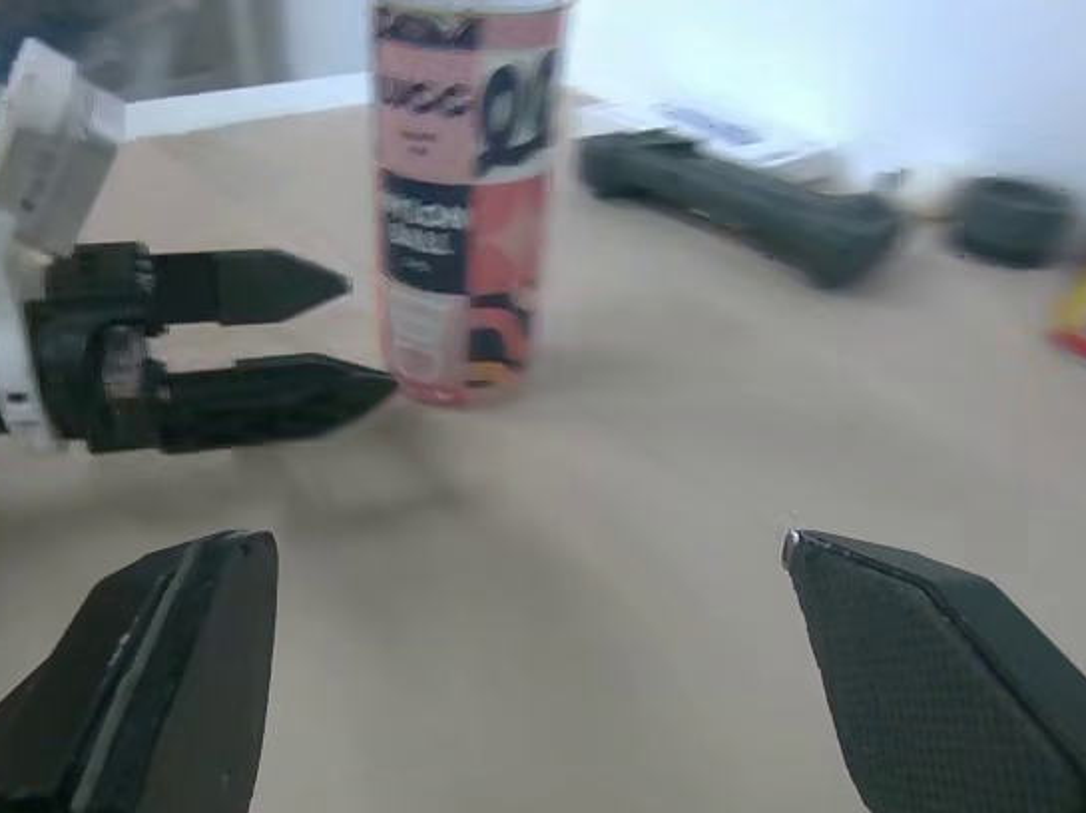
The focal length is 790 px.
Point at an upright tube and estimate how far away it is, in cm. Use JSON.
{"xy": [469, 202], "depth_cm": 27.7}
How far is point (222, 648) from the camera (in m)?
0.08
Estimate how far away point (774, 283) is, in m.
0.43
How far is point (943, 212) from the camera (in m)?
0.50
